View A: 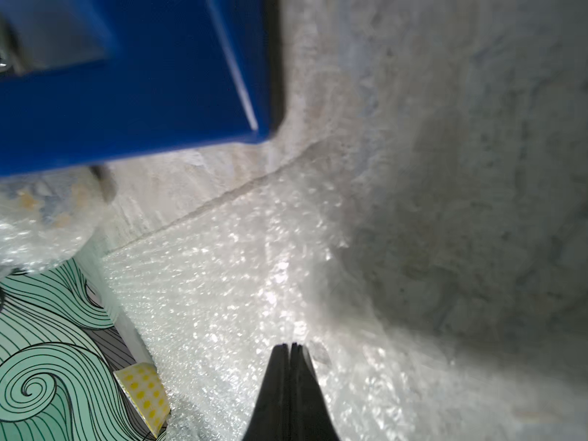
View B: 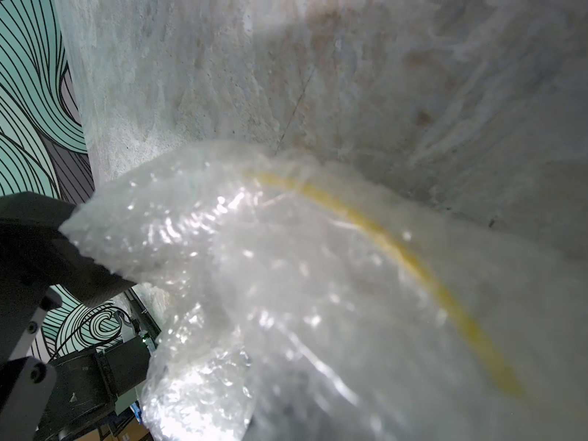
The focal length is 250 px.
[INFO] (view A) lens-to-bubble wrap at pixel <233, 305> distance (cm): 15
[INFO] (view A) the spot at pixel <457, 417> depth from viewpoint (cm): 9
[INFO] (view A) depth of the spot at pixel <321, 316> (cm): 11
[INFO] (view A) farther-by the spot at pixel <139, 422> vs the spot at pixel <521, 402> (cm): 61
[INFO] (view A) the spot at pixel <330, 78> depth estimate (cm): 7
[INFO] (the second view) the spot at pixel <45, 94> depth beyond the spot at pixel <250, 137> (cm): 29
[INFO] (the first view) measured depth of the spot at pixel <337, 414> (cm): 13
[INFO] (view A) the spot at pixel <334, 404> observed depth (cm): 13
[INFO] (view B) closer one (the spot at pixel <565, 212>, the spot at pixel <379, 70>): spot at pixel <565, 212>
